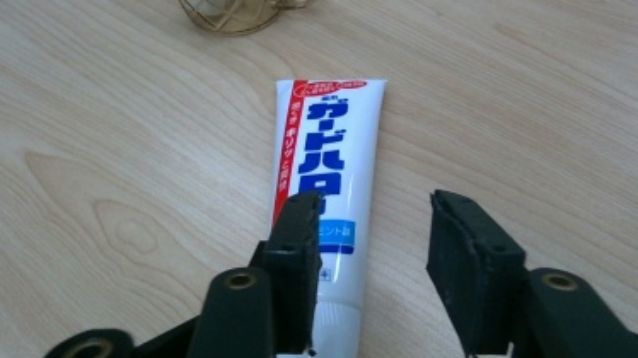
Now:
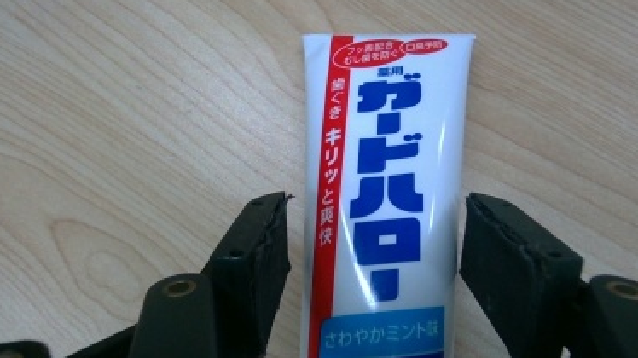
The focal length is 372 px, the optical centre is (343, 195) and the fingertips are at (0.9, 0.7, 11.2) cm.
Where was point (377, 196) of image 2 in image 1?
[315, 162]
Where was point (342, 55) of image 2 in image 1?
[299, 90]
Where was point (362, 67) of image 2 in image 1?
[312, 96]
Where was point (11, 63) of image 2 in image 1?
[76, 102]
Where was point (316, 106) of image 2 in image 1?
[281, 118]
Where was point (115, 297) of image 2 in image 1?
[135, 250]
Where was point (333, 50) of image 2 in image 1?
[294, 87]
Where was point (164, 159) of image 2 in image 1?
[179, 160]
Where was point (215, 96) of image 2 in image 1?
[217, 120]
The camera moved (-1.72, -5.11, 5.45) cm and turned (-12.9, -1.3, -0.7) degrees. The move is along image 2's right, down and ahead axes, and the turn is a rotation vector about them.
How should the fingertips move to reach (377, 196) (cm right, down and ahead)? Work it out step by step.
Same point in image 1: (315, 162)
Lens distortion: small
Without the rotation = (315, 162) rotated by (12.9, 1.3, 0.7) degrees = (323, 74)
Parallax in y = 74 - 196 = -122 px
Pixels from centre = 74 - 195 = -121 px
Depth = (focal length * move down - pixels from centre * move ahead) / parallax = (372 * (-5.11) - (-121) * 5.45) / (-122) = (-1900.92 - (-659.45)) / (-122) = -1241.47 / (-122) = 10.2 cm
Right of the camera = (x - centre x) * depth / focal length = (377 - 343) * 10.2 / 372 = 0.9 cm
Down from the camera = (y - centre y) * depth / focal length = (196 - 195) * 10.2 / 372 = 0.0 cm
Offset = (right, down, depth) - fingertips = (0.9, 0.0, 10.2) - (0.9, 0.7, 11.2) = (0.0, -0.7, -1.0) cm
Between the fingers? yes
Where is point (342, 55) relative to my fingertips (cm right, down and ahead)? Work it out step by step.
Same point in image 1: (299, 90)
Lens distortion: small
Without the rotation = (299, 90) rotated by (12.9, 1.3, 0.7) degrees = (306, -8)
Parallax in y = -8 - 55 = -63 px
Pixels from centre = -8 - 195 = -203 px
Depth = (focal length * move down - pixels from centre * move ahead) / parallax = (372 * (-5.11) - (-203) * 5.45) / (-63) = (-1900.92 - (-1106.35)) / (-63) = -794.57 / (-63) = 12.6 cm
Right of the camera = (x - centre x) * depth / focal length = (342 - 343) * 12.6 / 372 = 0.0 cm
Down from the camera = (y - centre y) * depth / focal length = (55 - 195) * 12.6 / 372 = -4.7 cm
Offset = (right, down, depth) - fingertips = (0.0, -4.7, 12.6) - (0.9, 0.7, 11.2) = (-0.9, -5.4, 1.4) cm
Between the fingers? no
